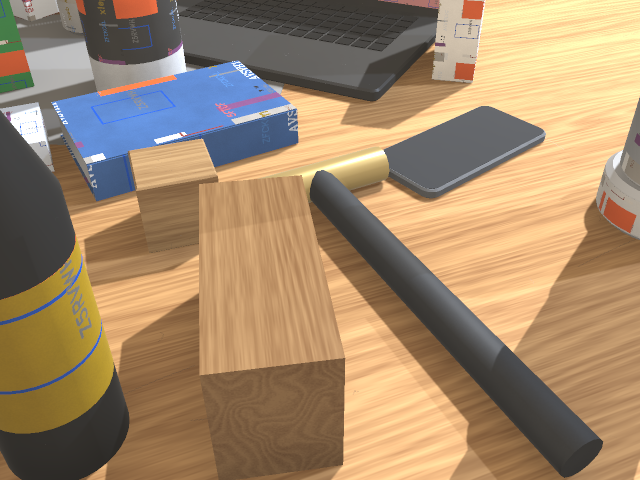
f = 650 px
Quick sanity check: the laptop near (312, 40) more than 300 millimeters out from the camera? Write 1 for yes and 0 for no.

1

How far is the cube near (171, 191) from where the picture was taken?

416 millimeters.

What's the straight distance from the block near (267, 332) over to the book near (174, 116)?

300 millimeters.

